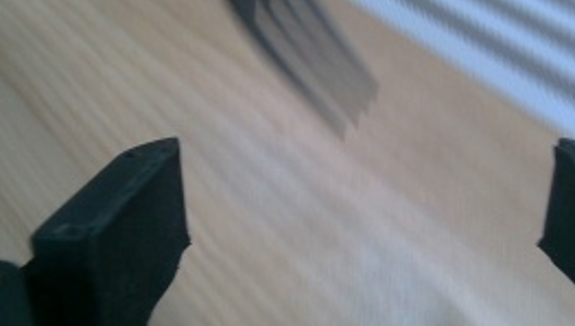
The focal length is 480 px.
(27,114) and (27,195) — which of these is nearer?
(27,195)

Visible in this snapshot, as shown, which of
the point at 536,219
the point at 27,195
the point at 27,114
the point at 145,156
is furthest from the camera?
the point at 27,114

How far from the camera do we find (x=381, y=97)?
0.188 metres

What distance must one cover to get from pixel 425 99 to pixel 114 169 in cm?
13.3

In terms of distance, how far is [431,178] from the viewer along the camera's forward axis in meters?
0.168

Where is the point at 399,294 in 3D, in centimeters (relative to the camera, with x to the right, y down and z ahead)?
(3.5, 4.1, 15.0)

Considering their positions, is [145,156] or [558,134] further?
[558,134]

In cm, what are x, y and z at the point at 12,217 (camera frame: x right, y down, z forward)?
(-10.0, 2.0, 18.2)

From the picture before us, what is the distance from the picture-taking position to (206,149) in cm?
18.6

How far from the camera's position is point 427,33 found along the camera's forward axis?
0.665 feet

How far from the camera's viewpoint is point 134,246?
78 mm

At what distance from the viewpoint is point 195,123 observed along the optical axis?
19.3 centimetres

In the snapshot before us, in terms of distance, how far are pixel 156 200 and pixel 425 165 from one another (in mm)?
113

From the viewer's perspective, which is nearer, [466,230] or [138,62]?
[466,230]

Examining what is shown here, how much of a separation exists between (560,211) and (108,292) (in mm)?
82

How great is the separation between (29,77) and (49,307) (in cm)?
17.9

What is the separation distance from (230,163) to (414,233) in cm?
7.2

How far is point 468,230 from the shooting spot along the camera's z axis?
0.157 meters

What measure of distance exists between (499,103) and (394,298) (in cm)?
8.8

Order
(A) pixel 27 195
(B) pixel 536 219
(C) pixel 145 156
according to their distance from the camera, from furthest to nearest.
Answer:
(A) pixel 27 195 → (B) pixel 536 219 → (C) pixel 145 156

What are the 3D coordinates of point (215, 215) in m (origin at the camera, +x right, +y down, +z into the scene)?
(-0.025, 0.018, 0.171)

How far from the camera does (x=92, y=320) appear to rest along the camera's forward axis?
0.070m

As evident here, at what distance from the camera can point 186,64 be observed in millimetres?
210
